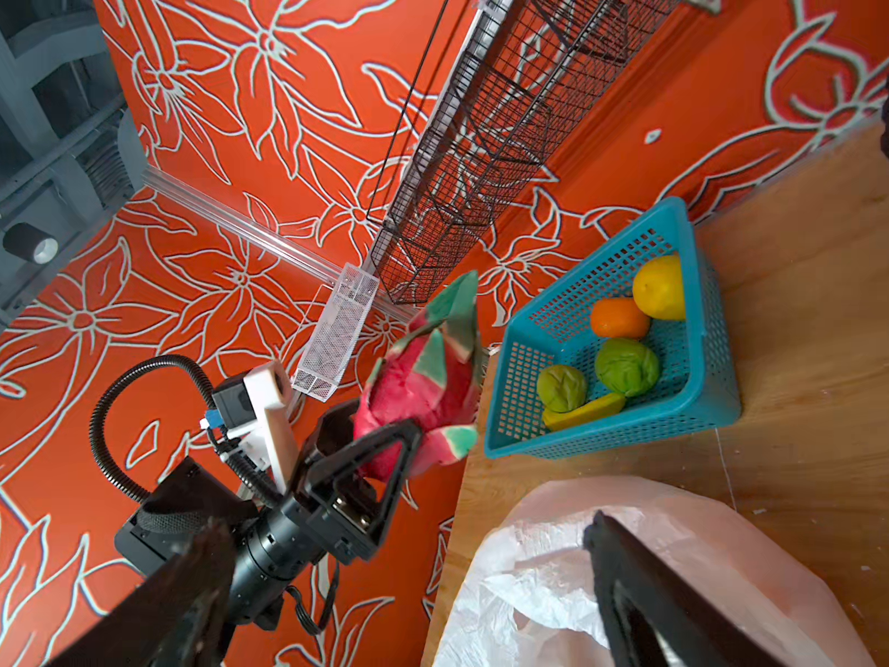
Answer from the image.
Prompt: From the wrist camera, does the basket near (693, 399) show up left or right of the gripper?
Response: Right

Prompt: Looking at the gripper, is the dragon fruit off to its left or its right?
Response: Right

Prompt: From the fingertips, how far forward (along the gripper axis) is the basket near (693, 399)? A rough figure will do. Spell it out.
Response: One hundred eighty-eight millimetres

